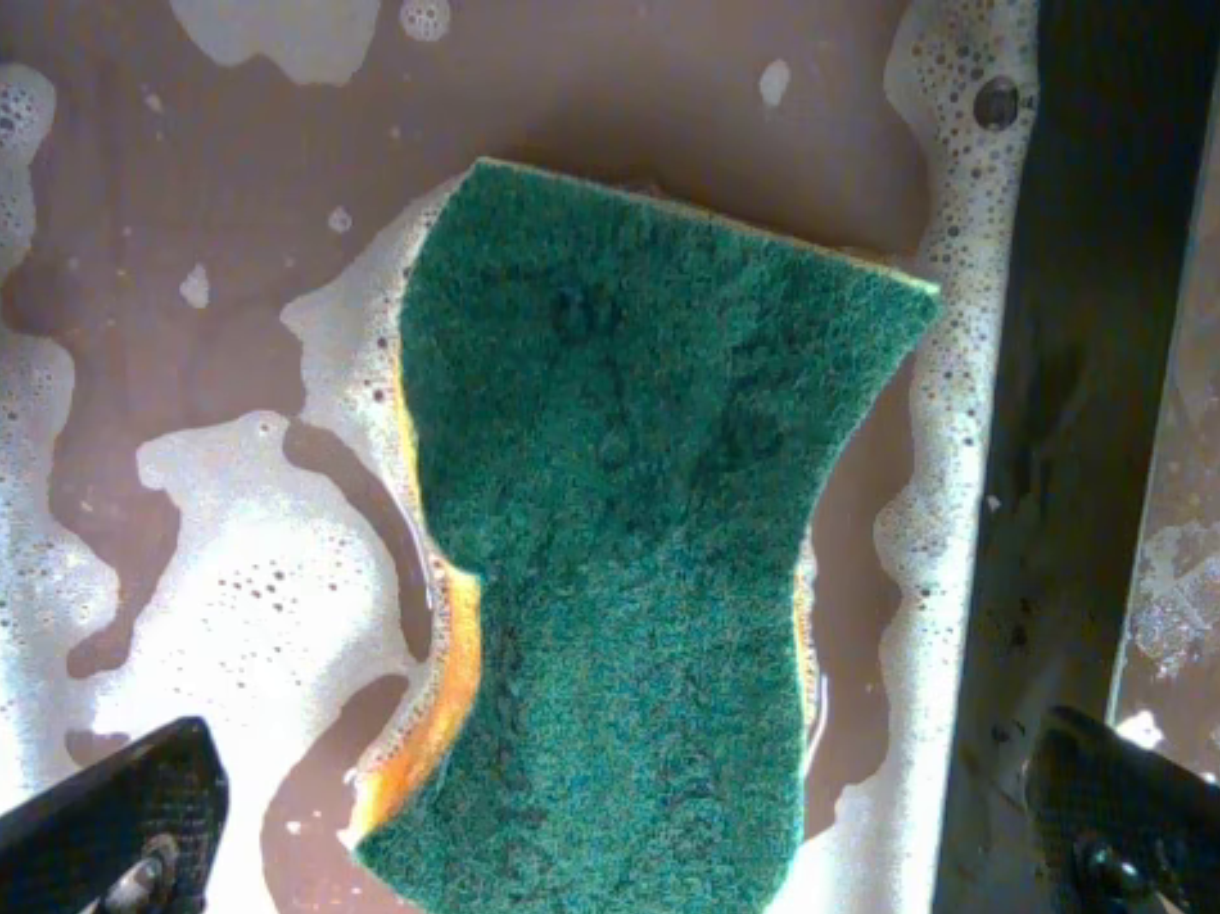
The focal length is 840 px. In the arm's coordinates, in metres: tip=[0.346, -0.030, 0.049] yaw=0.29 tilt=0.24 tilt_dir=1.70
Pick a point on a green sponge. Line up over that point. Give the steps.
Green sponge: pixel (630, 514)
Where the gripper would land: (620, 664)
Error right in the image ≈ 0.001 m
Error up in the image ≈ 0.023 m
Image right, in the arm's axes = (cos(yaw), sin(yaw)) = (cos(0.29), sin(0.29)) = (0.958, 0.286)
Image up, in the arm's axes = (-sin(yaw), cos(yaw)) = (-0.286, 0.958)
Move = error right × image right + error up × image up = 0.001 × (0.958, 0.286) + 0.023 × (-0.286, 0.958) = (-0.006, 0.022) m
Goal = tip + move = (0.346, -0.030) + (-0.006, 0.022) = (0.340, -0.008) m
Distance to move = √((-0.006)² + 0.022²) = 0.023 m
Lined up before the move (within 0.02 m)? 0.023 ≥ 0.02, so no
